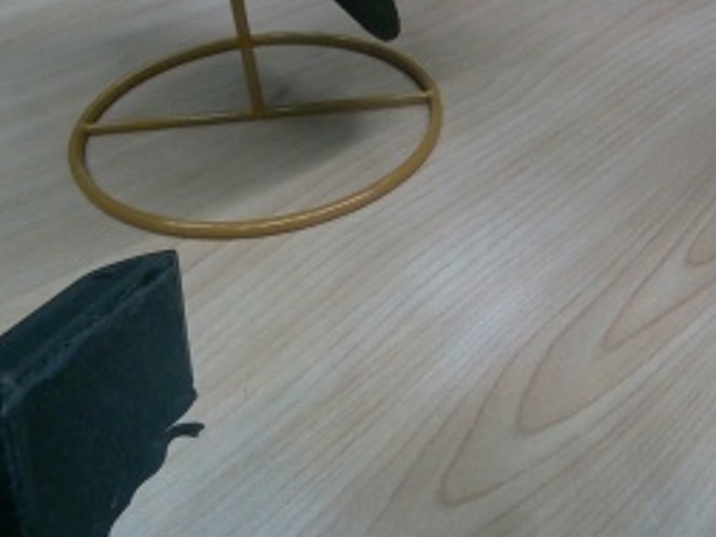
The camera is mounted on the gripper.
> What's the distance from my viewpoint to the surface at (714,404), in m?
0.159 metres from the camera.
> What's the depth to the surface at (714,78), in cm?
Roughly 28.1 centimetres.
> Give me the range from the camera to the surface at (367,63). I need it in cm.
Around 31.1 centimetres.
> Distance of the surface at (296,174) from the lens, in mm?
The surface at (296,174) sits about 248 millimetres away.
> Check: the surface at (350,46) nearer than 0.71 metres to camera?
yes
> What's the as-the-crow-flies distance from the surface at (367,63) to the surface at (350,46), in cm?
1.9 centimetres or so.
